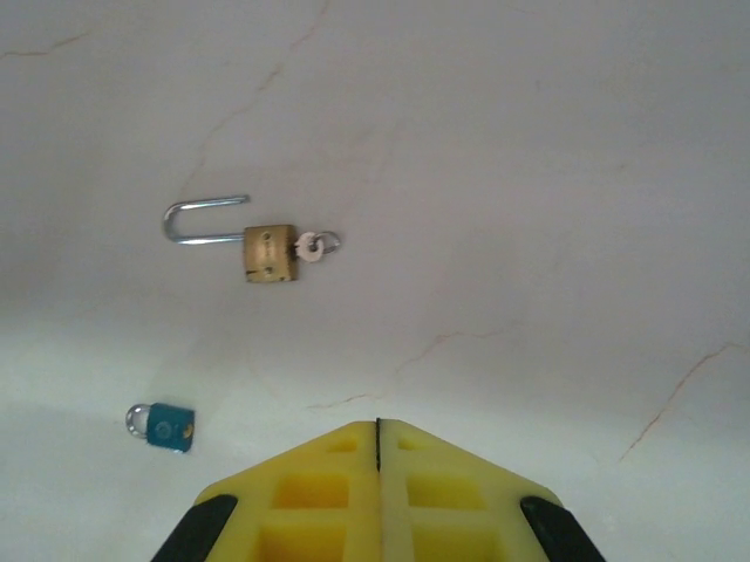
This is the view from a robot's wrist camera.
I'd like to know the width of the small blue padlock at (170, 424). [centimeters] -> 2.4 centimeters
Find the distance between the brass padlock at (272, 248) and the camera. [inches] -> 9.4 inches
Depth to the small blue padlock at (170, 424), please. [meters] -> 0.263 meters
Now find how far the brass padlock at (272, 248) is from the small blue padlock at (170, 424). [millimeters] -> 121 millimeters
